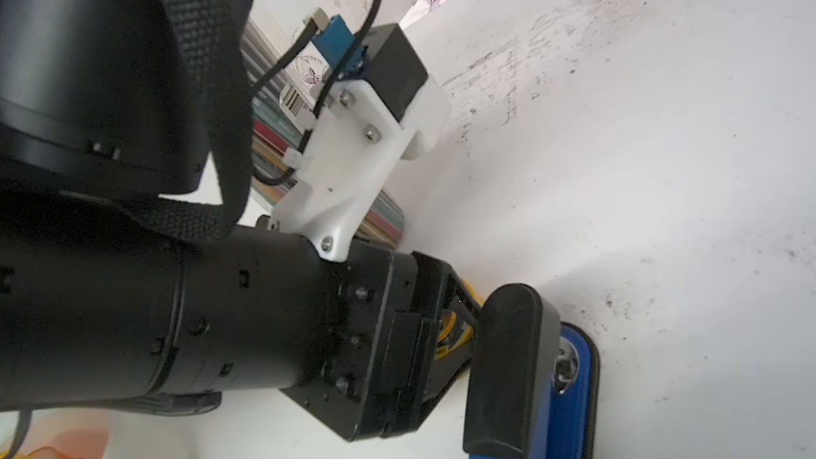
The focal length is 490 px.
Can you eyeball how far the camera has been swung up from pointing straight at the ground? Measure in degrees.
around 53 degrees
